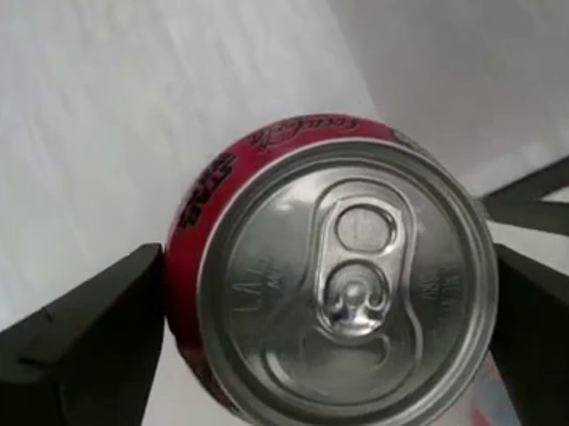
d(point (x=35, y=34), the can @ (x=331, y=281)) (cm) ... 18.8
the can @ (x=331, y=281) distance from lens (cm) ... 9.1
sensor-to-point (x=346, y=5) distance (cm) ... 20.9
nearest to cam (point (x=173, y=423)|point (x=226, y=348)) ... point (x=226, y=348)
